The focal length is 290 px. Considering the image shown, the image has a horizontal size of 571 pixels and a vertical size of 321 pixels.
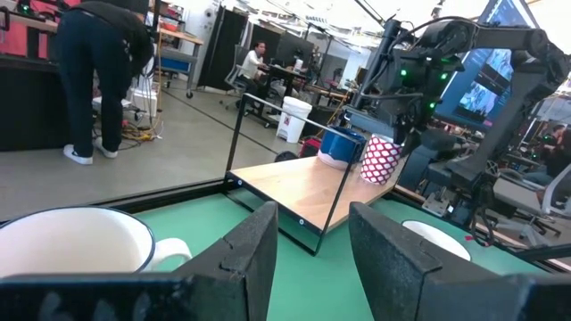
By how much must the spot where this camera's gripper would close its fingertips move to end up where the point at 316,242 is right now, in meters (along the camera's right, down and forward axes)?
(0.033, 0.102, 0.332)

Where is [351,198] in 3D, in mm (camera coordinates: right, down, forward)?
(117, 65, 535)

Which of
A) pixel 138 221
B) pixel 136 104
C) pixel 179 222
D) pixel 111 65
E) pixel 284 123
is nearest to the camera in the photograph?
pixel 138 221

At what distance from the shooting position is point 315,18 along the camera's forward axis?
4190 millimetres

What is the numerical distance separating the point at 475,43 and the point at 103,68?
6.128 feet

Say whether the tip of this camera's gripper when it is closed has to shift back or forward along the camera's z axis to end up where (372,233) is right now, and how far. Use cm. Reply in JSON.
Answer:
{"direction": "back", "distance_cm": 2.7}

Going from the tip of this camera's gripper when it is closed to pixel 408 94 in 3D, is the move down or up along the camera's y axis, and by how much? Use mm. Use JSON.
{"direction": "up", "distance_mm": 145}

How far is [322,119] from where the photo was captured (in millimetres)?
3681

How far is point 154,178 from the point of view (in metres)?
1.962

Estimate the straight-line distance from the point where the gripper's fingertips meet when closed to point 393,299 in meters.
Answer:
0.044

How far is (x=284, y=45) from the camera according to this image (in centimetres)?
403.5

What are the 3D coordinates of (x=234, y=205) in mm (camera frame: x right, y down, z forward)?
(-89, 70, 479)

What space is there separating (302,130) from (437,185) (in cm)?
288.3

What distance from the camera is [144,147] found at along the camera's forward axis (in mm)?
2388

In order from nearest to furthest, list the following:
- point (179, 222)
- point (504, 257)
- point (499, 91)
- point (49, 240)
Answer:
point (49, 240), point (179, 222), point (504, 257), point (499, 91)

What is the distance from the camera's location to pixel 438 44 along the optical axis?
50.5 cm

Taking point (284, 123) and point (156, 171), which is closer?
point (156, 171)

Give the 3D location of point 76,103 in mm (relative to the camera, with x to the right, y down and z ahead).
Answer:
(-1259, -353, 1699)

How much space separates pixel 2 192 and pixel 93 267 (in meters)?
1.806

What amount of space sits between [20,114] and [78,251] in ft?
7.085

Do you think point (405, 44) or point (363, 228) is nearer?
point (363, 228)

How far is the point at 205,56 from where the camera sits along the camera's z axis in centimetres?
404.3

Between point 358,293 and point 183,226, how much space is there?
245 mm

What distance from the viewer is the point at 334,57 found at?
4.258 metres

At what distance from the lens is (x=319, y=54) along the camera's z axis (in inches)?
167.59

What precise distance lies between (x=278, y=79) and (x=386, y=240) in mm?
4178

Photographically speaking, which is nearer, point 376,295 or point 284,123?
point 376,295
